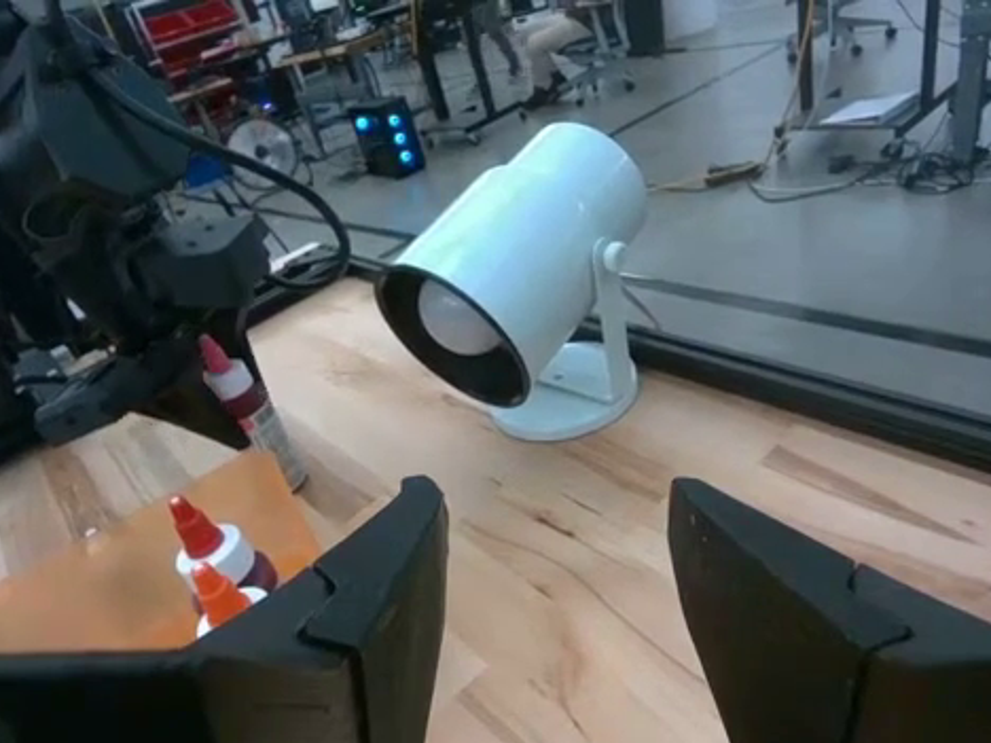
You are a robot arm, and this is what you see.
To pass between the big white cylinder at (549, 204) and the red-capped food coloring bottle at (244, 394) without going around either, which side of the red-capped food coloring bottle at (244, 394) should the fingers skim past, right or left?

right

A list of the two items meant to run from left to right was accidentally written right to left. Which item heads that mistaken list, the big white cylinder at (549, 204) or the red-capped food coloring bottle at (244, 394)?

the big white cylinder

